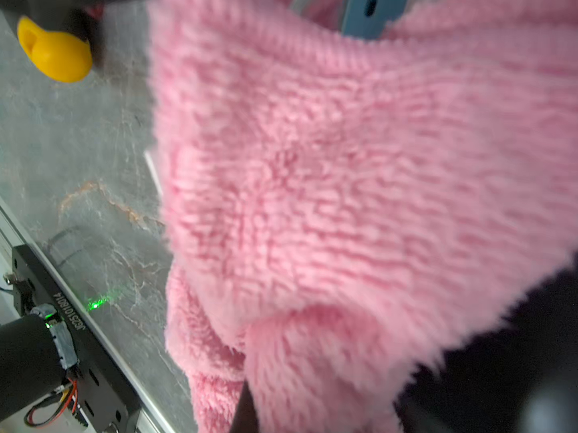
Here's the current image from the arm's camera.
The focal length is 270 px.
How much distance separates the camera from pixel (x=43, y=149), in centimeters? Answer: Looks like 19.9 centimeters.
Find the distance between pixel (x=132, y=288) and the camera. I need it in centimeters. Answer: Roughly 16.7 centimeters.
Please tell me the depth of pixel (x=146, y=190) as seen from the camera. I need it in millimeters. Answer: About 143 millimeters.
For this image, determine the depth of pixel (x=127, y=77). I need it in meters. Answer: Around 0.137 meters.
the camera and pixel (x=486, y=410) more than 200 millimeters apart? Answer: No.
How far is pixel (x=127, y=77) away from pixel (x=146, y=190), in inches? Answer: roughly 2.1 inches
